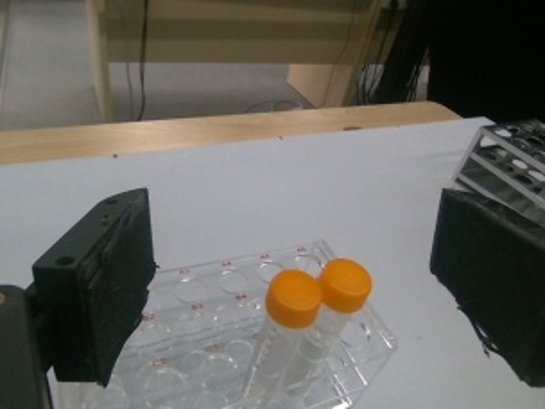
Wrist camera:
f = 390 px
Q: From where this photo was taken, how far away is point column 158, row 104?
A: 189.2 cm
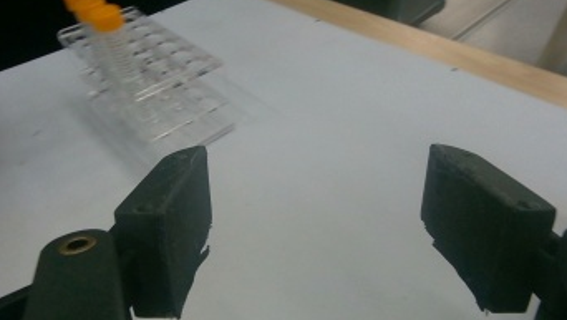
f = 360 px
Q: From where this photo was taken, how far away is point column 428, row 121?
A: 34.0 cm
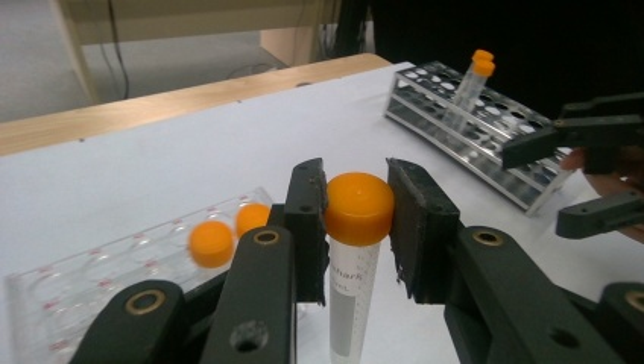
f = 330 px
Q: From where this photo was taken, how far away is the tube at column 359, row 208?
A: 9.2 cm
